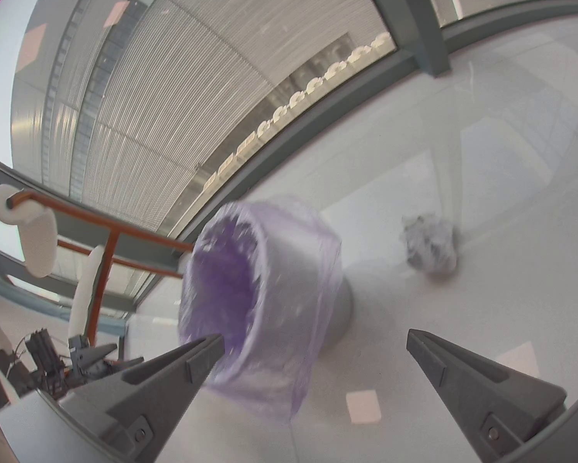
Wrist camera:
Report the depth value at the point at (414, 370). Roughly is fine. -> It's roughly 24 centimetres from the lens.
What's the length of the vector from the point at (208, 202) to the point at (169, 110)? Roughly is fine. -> About 43 centimetres, straight-line.
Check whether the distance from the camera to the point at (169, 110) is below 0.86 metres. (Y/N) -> Y
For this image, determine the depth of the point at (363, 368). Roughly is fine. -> Looks like 29 centimetres.
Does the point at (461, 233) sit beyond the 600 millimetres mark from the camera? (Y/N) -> N
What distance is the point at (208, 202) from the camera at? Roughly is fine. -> Close to 91 centimetres.
